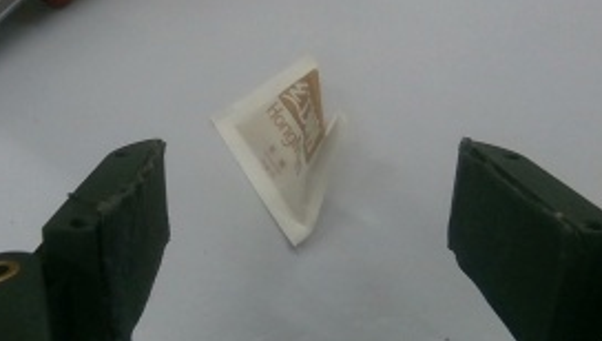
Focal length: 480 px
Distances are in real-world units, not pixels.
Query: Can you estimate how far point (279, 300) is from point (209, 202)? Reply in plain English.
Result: Estimated: 45mm.
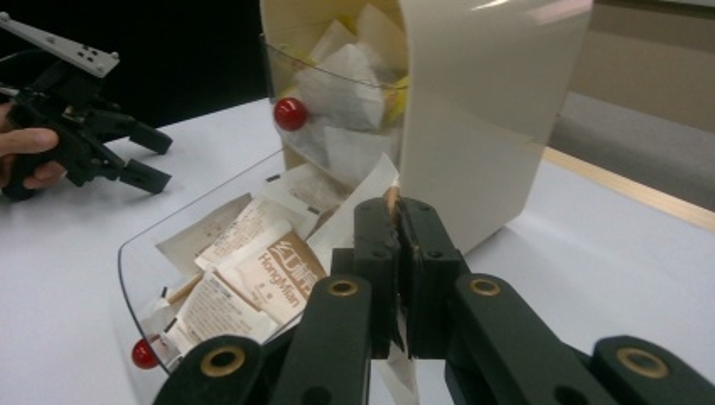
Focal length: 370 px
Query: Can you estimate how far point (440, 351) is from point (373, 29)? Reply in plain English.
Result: Estimated: 184mm.
